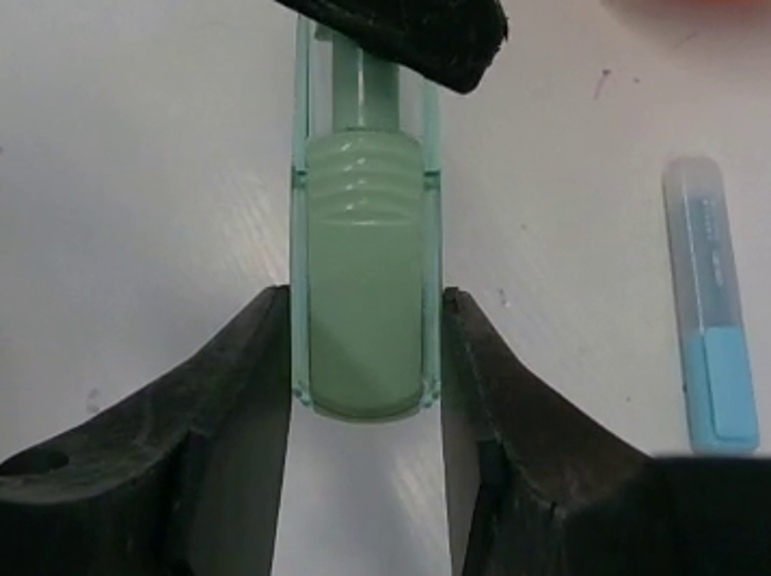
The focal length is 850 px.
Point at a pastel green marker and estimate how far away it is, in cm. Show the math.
Location: (363, 277)
Endpoints: (292, 220), (441, 220)
Apparent span = 441 - 292 = 149 px
Physical span ≈ 2.5 cm
Distance from the camera = focal length × physical span / apparent span = 850 × 2.5 / 149 = 14.3 cm
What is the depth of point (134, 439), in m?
0.082
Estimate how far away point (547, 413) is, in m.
0.090
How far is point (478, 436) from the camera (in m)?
0.085
